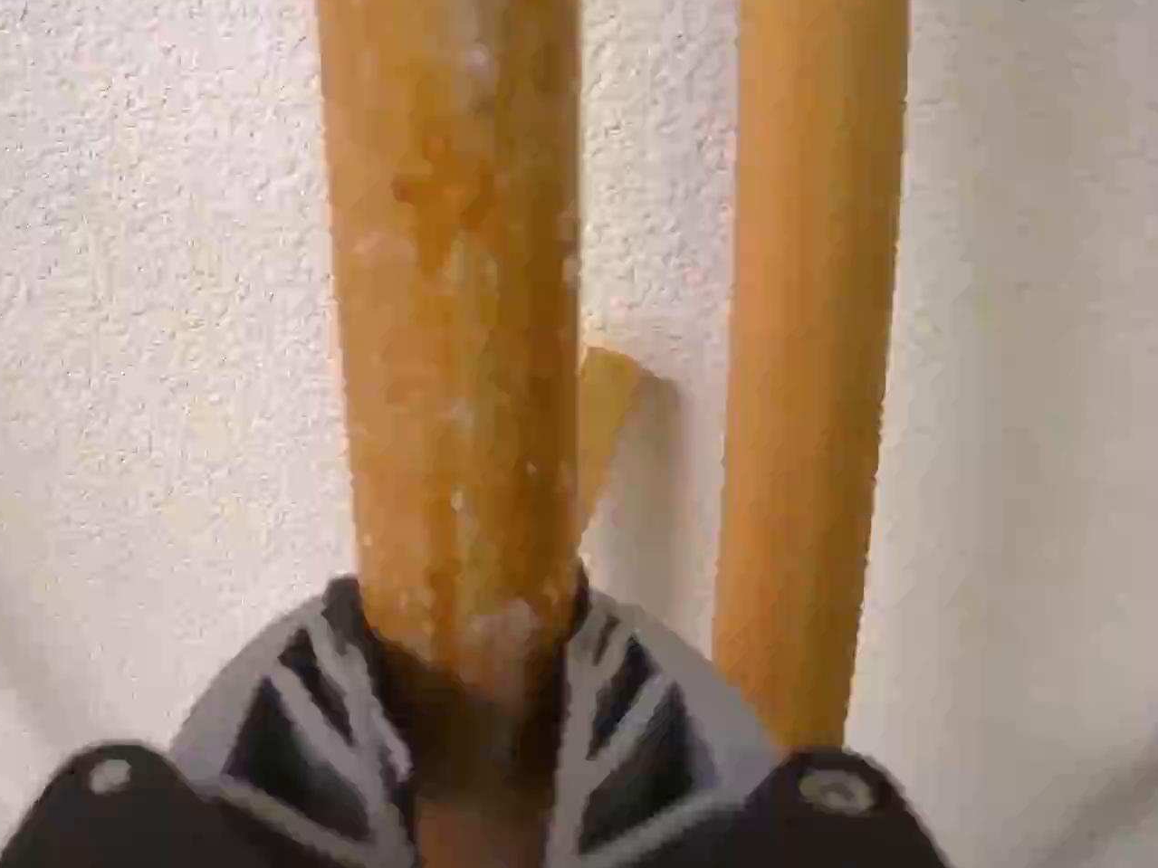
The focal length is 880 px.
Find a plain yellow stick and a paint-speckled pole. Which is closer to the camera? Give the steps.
Plain yellow stick: at (815, 114), depth: about 15.0 cm
Paint-speckled pole: at (437, 114), depth: about 7.8 cm
Compare the depths: 7.8 < 15.0
Closer to the camera: paint-speckled pole
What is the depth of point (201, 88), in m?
0.251
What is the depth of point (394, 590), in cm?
9.6
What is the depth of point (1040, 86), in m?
0.207
